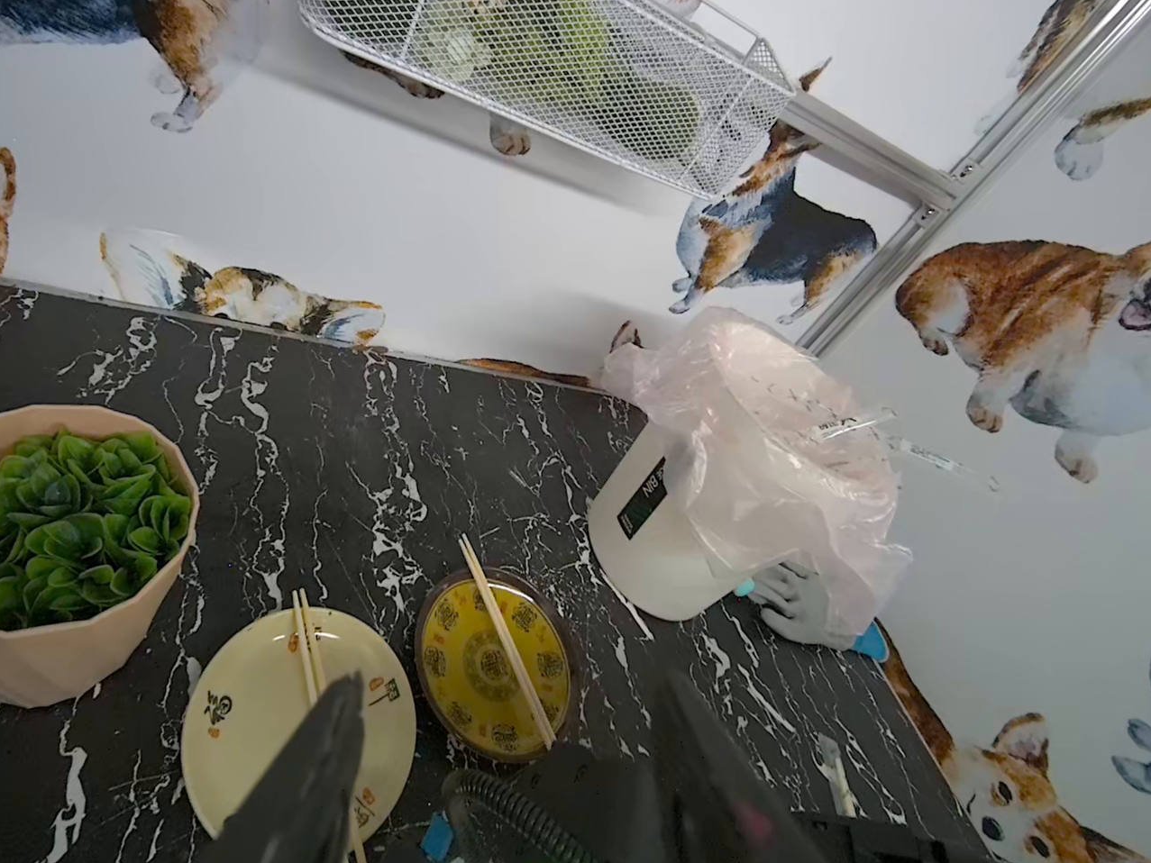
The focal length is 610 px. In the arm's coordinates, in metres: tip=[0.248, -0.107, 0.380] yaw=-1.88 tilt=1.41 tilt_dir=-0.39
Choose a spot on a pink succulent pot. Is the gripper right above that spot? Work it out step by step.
Pink succulent pot: at (41, 645)
Where the gripper would land: below the image
Error right in the image: about -0.123 m
Error up in the image: about 0.111 m
Image right, in the arm's axes = (cos(yaw), sin(yaw)) = (cos(-1.88), sin(-1.88)) = (-0.304, -0.953)
Image up, in the arm's axes = (-sin(yaw), cos(yaw)) = (0.953, -0.304)
Move = error right * image right + error up * image up = -0.123 * (-0.304, -0.953) + 0.111 * (0.953, -0.304) = (0.143, 0.083) m
New position = tip + move = (0.248, -0.107) + (0.143, 0.083) = (0.391, -0.024) m
Distance to move = sqrt(0.143^2 + 0.083^2) = 0.165 m
Lined up (within 0.02 m)? 0.165 >= 0.02, so no
